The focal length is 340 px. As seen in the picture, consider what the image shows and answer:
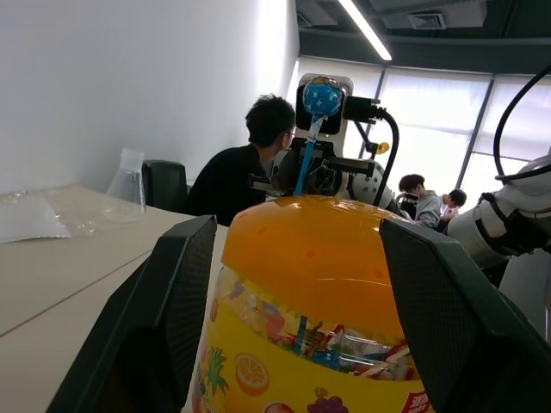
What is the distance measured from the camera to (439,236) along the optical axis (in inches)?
3.22

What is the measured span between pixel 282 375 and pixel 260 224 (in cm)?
7.1

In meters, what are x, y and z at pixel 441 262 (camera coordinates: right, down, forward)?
(0.035, 0.011, 0.070)

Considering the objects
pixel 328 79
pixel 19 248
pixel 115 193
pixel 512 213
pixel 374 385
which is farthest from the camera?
pixel 115 193

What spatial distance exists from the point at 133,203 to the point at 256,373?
714mm

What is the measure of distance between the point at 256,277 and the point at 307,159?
0.115 metres

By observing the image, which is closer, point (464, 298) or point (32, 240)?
point (464, 298)

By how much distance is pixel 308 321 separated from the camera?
0.144 metres

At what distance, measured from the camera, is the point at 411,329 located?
0.081 metres

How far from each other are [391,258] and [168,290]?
2.50 inches

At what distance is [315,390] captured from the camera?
0.146m

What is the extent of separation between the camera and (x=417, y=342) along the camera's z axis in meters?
0.077

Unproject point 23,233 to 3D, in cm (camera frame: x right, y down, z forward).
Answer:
(-40.2, 4.1, 53.7)

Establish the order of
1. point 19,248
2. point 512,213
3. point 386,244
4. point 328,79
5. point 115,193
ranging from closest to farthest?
point 386,244 < point 328,79 < point 512,213 < point 19,248 < point 115,193

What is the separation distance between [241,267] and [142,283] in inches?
3.94

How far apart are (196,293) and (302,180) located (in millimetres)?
174

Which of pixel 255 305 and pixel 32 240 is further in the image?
pixel 32 240

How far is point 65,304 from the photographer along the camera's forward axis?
386mm

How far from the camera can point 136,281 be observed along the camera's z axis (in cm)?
6.6

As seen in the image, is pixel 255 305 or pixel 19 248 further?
pixel 19 248

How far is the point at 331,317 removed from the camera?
0.466 feet

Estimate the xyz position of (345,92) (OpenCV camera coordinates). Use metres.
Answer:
(0.050, -0.081, 0.238)

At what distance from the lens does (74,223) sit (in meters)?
0.633
